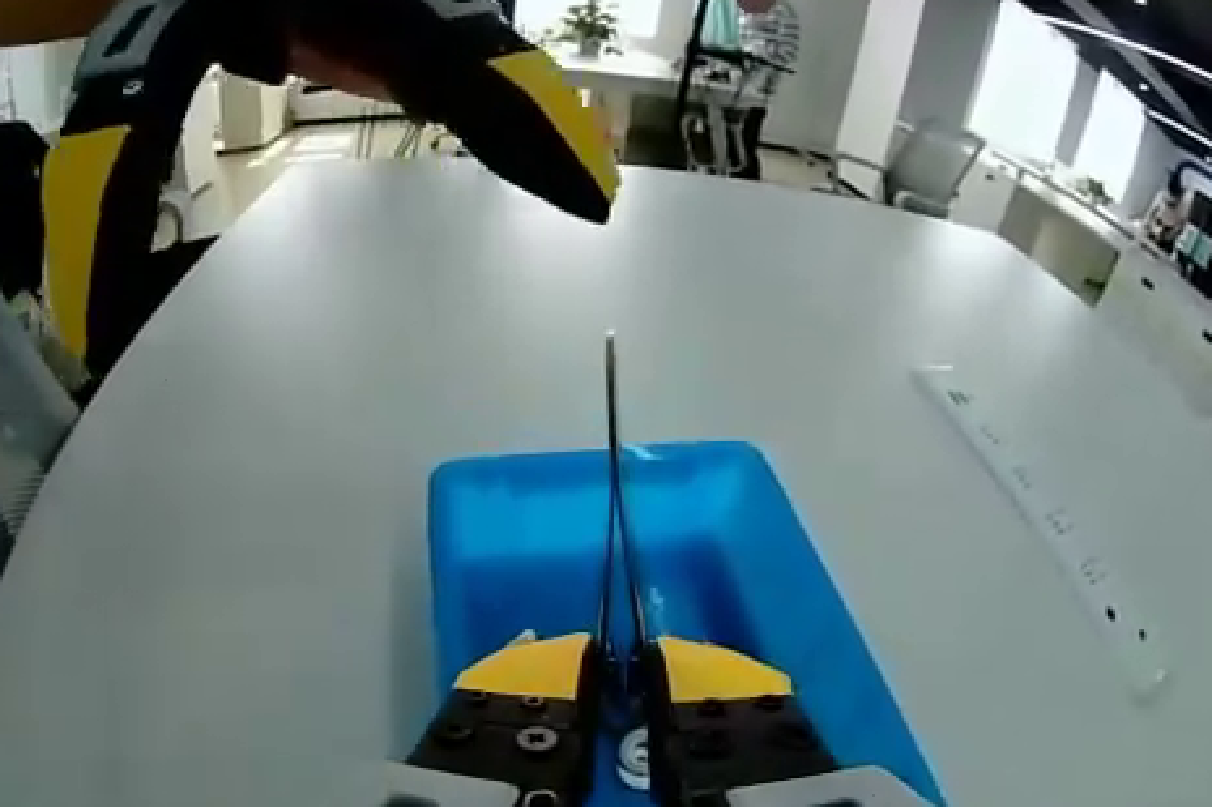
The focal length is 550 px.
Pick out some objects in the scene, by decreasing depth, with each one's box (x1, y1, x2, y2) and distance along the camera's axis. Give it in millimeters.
1. gray mesh chair: [836, 120, 985, 219], 2023 mm
2. small metal ring: [616, 726, 650, 791], 147 mm

